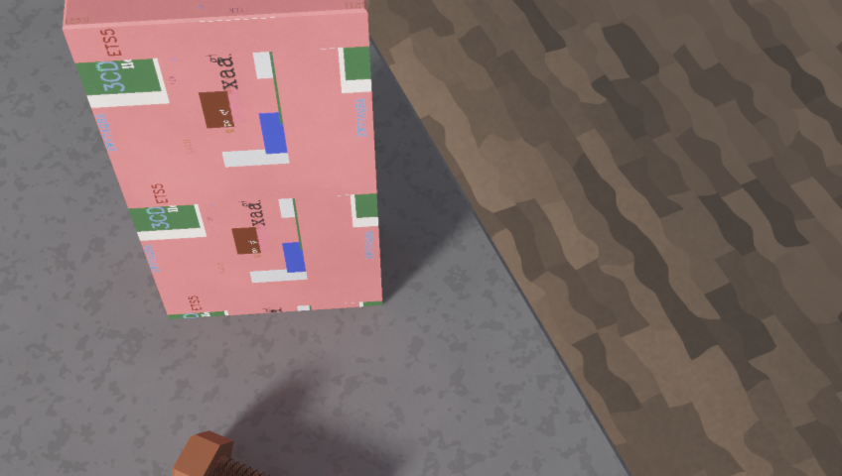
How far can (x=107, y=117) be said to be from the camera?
39.1cm

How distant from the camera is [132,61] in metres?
0.37

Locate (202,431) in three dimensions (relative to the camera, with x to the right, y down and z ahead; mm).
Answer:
(-83, 74, 485)

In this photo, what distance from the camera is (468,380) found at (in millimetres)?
496

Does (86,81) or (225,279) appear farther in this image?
(225,279)

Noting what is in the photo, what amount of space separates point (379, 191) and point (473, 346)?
0.268 ft

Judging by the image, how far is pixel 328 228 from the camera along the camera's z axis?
1.501 feet

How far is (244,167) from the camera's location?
42.0 centimetres

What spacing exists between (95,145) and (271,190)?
150 mm

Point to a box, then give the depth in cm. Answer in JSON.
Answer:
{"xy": [239, 147], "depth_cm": 41.0}

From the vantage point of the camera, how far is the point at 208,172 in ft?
1.38

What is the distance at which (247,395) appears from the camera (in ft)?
1.62

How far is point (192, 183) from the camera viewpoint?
42.6cm

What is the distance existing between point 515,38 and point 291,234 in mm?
1120

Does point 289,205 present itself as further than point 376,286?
No

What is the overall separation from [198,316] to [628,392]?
0.86m

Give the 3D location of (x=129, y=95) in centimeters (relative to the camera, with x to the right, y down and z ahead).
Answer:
(-8.7, -4.3, 38.3)

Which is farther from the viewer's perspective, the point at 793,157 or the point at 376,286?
the point at 793,157
